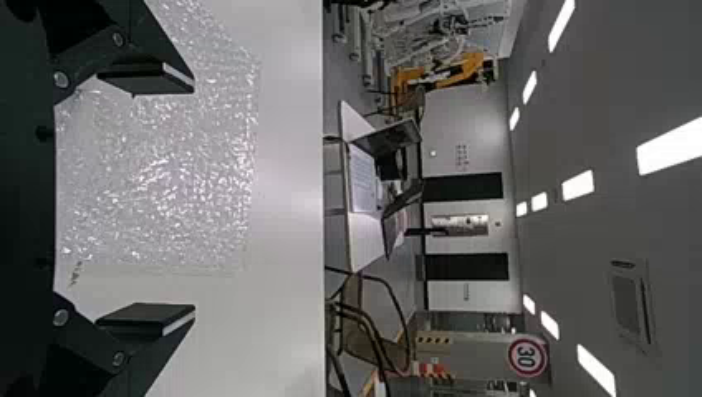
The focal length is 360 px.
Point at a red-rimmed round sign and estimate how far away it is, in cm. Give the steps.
Pixel: (527, 358)
Opposite edges: (509, 357), (547, 357)
Apparent size = 547 − 509 = 38 px
Real size ≈ 43.1 cm
Distance from the camera = focal length × real size / apparent size = 360 × 43.1 / 38 = 408.3 cm
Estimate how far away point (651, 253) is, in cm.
302.3
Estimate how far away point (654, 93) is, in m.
2.940
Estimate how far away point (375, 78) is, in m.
5.030
